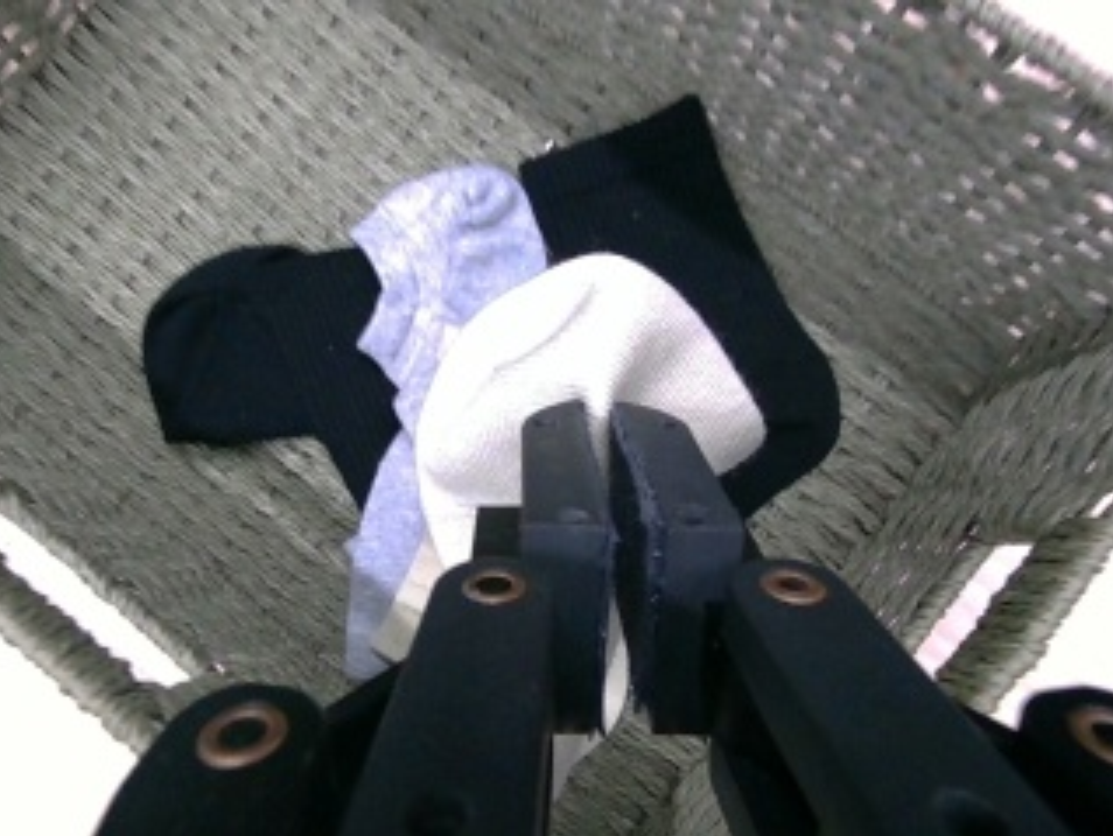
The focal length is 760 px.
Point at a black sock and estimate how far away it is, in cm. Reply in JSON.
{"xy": [260, 376], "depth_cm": 28.1}
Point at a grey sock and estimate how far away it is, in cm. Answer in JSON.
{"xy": [446, 236], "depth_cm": 27.4}
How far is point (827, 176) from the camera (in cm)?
26.9
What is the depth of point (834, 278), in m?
0.289
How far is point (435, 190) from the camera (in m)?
0.281
